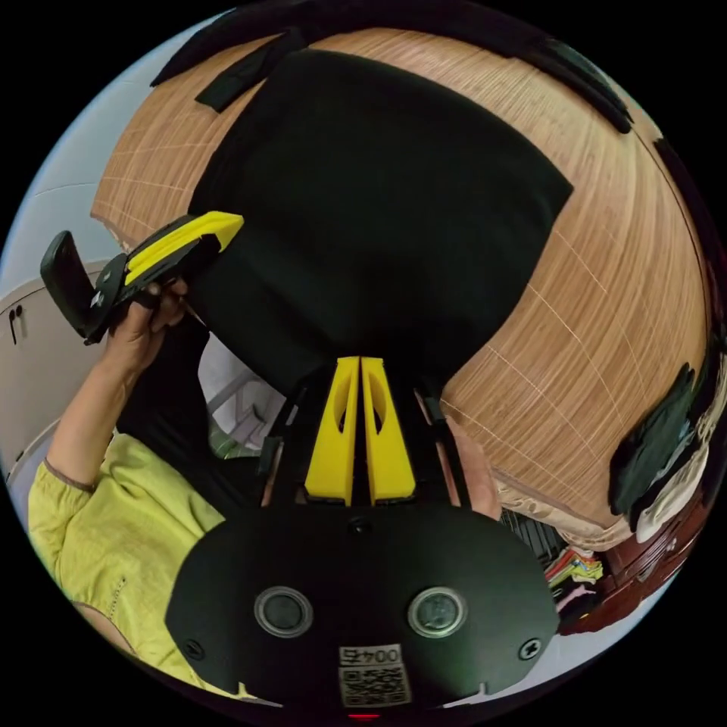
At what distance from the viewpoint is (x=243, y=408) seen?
1.173 meters

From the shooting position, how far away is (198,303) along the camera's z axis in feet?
0.701

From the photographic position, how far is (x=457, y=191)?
12.6 cm

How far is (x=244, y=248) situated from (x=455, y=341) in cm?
23.4

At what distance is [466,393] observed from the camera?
0.783ft

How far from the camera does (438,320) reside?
0.175m

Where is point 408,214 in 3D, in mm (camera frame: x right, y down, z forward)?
(39, -127, 146)

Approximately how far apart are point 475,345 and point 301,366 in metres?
0.179

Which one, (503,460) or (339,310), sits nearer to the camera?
(339,310)

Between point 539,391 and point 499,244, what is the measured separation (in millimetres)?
199

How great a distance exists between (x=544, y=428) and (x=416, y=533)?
322mm

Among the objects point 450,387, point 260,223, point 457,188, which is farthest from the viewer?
point 450,387

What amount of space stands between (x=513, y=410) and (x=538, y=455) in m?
0.121

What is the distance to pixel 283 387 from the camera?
0.237m

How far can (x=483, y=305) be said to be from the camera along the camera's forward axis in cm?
15.9

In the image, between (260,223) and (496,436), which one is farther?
(496,436)

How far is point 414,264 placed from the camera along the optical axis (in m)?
0.161

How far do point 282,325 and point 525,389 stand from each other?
0.998 feet

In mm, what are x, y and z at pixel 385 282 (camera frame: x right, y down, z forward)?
(20, -73, 173)

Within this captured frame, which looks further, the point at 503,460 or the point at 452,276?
the point at 503,460

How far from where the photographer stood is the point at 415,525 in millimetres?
44

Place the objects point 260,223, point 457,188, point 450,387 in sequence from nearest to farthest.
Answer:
point 457,188, point 260,223, point 450,387

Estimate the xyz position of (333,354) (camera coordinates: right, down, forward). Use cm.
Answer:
(-2.9, -1.2, 21.0)
